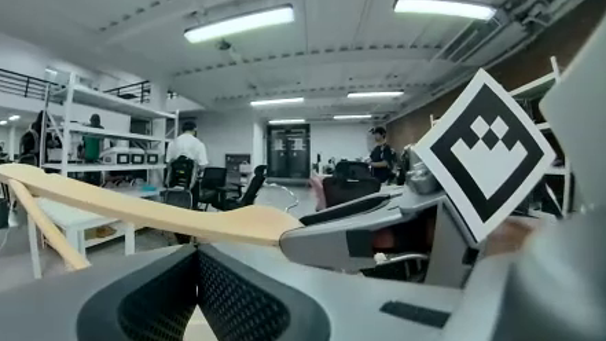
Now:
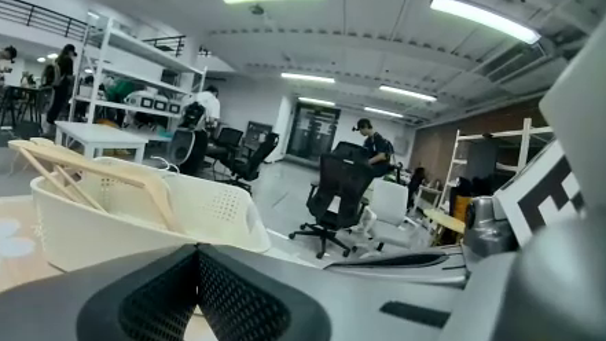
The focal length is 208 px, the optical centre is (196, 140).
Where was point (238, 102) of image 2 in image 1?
[210, 137]
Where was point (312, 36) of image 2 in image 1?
[277, 61]
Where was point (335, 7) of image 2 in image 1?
[298, 29]
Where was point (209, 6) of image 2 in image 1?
[173, 48]
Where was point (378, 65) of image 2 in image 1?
[341, 75]
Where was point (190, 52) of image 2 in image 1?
[158, 97]
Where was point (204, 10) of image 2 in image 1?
[168, 53]
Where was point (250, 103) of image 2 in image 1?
[223, 136]
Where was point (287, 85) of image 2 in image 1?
[256, 112]
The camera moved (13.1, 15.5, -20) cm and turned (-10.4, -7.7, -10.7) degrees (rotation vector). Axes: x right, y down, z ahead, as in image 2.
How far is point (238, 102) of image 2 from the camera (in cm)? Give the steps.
In image 1: (210, 137)
Lens distortion: small
Corrected for the turn = (210, 137) rotated by (10.4, 7.7, 10.7) degrees = (243, 104)
Disparity in x = 243 - 238 = 5 px, too small to triangulate
Estimated depth ≈ 548.8 cm
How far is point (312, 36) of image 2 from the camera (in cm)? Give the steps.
In image 1: (277, 61)
Lens distortion: too large to triangulate
Estimated depth ≈ 305.9 cm
